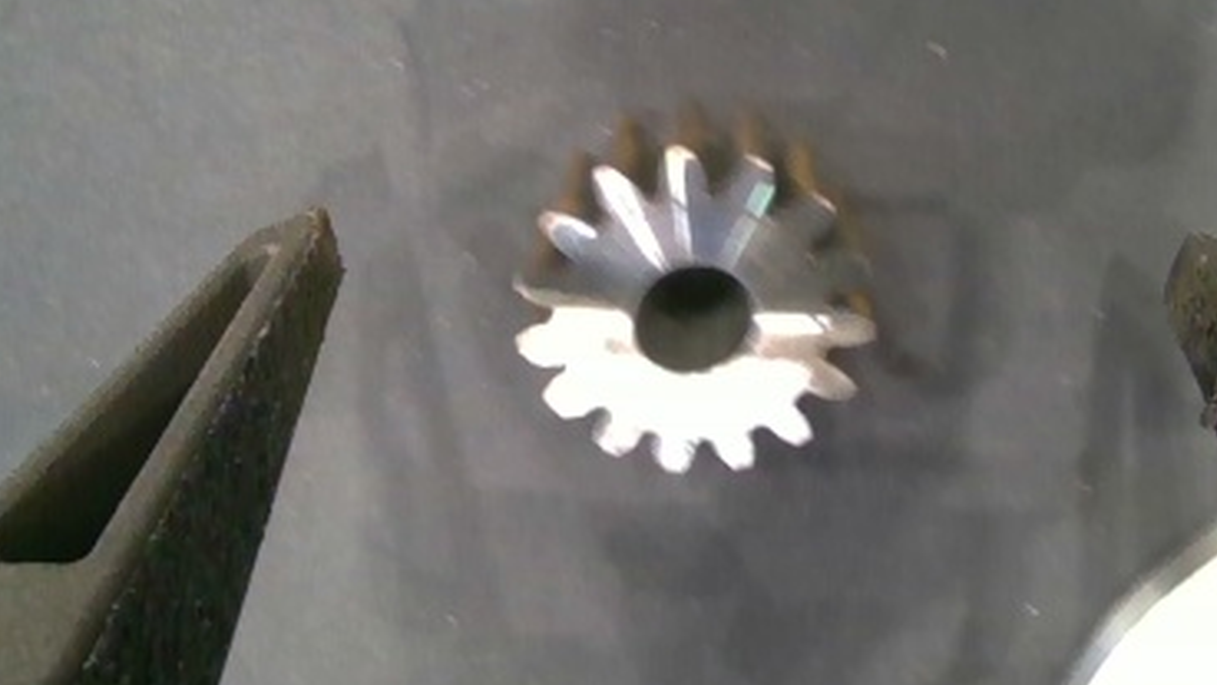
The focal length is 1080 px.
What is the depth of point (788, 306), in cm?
12.5
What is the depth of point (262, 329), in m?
0.102
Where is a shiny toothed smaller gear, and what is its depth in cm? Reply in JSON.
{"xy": [689, 279], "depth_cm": 12.9}
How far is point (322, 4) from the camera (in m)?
0.139
